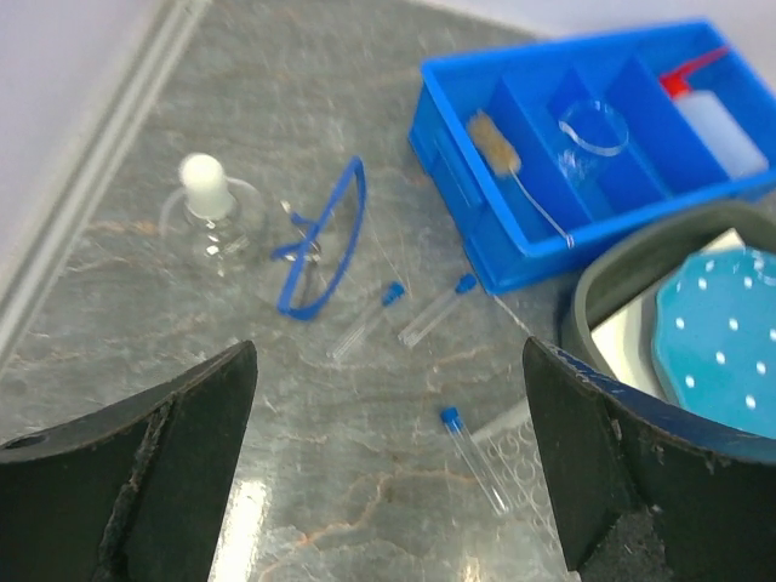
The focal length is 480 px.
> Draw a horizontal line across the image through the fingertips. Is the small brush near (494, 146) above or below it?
In the image, the small brush near (494, 146) is above the fingertips.
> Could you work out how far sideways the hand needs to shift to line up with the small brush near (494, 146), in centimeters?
9.3 cm right, more or less.
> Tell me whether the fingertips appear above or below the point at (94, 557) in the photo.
The fingertips appear above the point at (94, 557) in the photo.
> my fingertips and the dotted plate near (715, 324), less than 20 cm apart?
No
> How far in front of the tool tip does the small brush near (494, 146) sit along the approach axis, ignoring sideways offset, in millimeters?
Estimated 301 mm.
